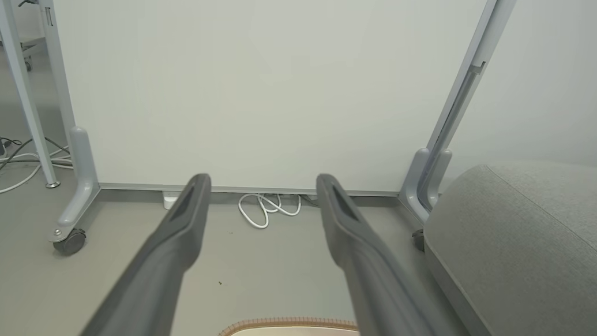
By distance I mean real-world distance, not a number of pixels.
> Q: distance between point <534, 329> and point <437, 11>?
25.8in
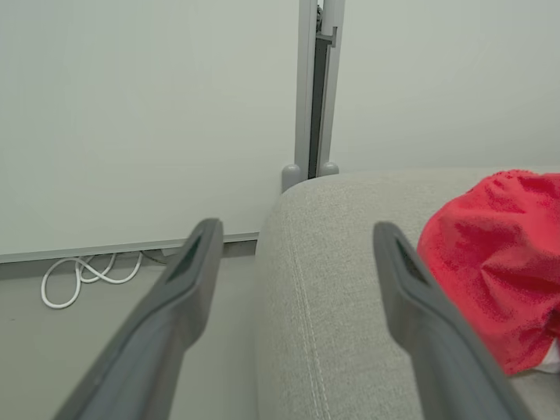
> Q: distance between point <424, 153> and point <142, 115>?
22.4in
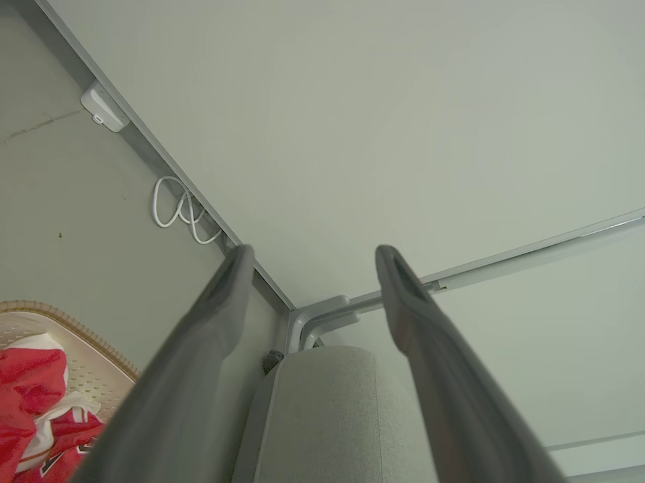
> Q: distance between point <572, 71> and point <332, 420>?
30.3in
